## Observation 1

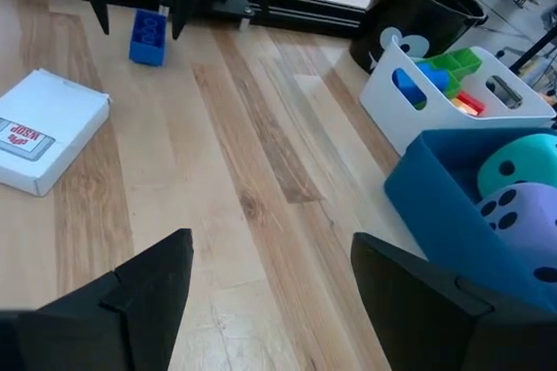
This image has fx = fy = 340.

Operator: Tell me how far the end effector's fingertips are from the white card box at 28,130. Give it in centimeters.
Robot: Approximately 20.6 cm
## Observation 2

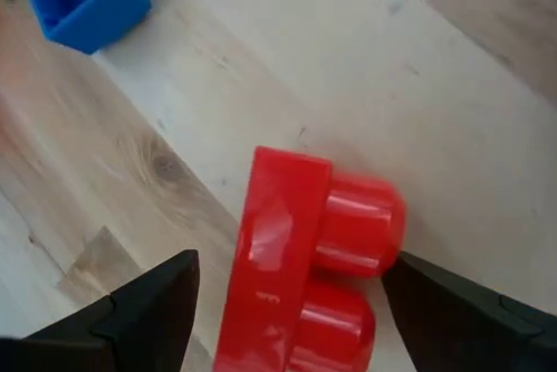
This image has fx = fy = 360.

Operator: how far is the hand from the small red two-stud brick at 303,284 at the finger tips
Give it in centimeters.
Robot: Approximately 2.1 cm
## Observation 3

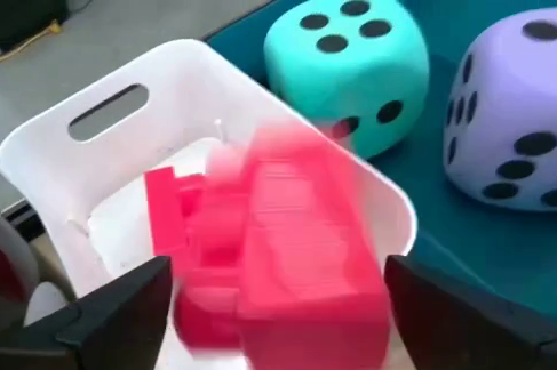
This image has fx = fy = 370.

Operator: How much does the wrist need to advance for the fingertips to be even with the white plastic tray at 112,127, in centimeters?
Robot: Approximately 15.0 cm
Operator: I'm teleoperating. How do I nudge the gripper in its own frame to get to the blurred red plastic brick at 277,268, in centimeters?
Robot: Left 0.3 cm / up 0.6 cm / back 0.8 cm
